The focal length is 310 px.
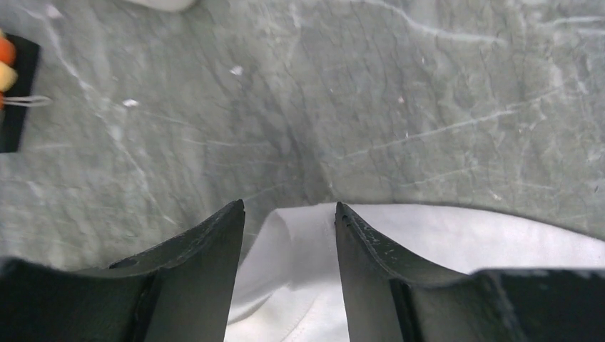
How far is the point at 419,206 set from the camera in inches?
6.07

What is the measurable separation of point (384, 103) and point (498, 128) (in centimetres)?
5.6

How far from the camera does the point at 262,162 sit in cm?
16.8

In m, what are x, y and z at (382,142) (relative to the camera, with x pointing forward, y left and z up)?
(0.158, -0.042, 0.016)

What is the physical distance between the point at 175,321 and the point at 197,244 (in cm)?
2.5

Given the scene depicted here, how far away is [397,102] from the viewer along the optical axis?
0.512ft

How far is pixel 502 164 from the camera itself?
15.0cm

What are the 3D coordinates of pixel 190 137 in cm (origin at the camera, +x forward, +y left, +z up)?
(17.4, 6.3, 2.0)

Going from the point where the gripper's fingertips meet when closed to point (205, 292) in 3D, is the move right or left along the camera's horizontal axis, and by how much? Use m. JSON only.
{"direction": "left", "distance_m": 0.022}

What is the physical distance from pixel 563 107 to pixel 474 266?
8.7cm

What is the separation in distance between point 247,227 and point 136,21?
0.135m

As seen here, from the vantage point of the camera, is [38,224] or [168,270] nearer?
[168,270]

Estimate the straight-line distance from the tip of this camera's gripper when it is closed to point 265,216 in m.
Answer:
0.025

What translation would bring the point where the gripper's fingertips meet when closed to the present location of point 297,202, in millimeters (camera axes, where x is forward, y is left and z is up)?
(17, -4, 1)

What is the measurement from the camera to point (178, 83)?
17.3cm

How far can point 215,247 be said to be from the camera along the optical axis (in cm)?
9.7

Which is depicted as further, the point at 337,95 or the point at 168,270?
the point at 337,95

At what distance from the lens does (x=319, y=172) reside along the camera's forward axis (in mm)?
164

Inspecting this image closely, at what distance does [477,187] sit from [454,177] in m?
0.012

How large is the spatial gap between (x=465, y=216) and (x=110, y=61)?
21.4cm

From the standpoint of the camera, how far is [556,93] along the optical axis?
14.5 cm

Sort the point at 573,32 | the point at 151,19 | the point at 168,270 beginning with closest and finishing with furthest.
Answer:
the point at 168,270
the point at 573,32
the point at 151,19

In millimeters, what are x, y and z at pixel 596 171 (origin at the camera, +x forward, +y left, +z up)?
(144, -139, 1)

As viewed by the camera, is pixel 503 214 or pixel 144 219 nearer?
pixel 503 214

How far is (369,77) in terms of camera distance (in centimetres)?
15.8

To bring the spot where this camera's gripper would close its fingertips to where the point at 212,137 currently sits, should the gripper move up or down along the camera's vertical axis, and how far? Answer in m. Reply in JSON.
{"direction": "up", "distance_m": 0.037}

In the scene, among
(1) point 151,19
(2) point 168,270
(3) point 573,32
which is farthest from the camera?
(1) point 151,19
